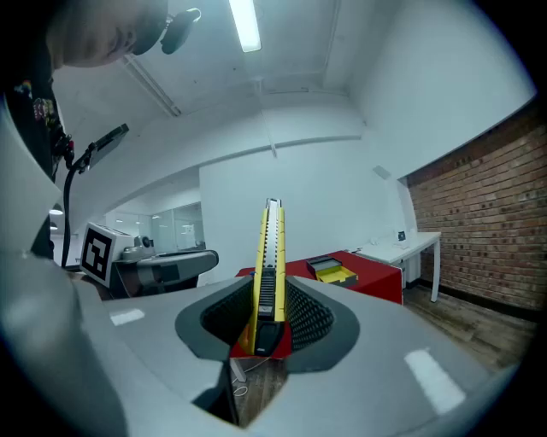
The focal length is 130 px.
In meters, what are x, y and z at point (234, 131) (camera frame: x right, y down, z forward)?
(-0.531, -1.147, 1.528)

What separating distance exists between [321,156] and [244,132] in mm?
1058

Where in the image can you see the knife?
[270,255]

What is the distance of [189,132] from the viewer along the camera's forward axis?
158.6cm

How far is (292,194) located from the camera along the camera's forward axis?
1445mm

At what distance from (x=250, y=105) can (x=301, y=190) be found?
4.987 feet

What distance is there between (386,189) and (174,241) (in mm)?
3167

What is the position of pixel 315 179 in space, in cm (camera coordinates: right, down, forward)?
(49.1, -43.4, 144.9)

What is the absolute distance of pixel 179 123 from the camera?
1.629 m

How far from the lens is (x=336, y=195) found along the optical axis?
141.7 centimetres

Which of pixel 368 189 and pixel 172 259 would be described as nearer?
pixel 172 259

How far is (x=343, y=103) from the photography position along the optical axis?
4.908 feet

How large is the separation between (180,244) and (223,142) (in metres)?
1.632

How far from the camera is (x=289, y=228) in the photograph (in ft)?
4.614

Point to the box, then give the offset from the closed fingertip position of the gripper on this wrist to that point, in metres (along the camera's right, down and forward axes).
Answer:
(334, 270), offset (0.433, 0.325, 0.717)

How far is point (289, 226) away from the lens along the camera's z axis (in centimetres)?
140.8

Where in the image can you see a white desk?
(413, 242)

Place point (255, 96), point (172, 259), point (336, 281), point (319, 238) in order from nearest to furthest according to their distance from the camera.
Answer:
point (172, 259) < point (336, 281) < point (319, 238) < point (255, 96)

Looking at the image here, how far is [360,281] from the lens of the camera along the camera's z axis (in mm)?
614

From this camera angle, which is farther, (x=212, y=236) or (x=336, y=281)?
(x=212, y=236)
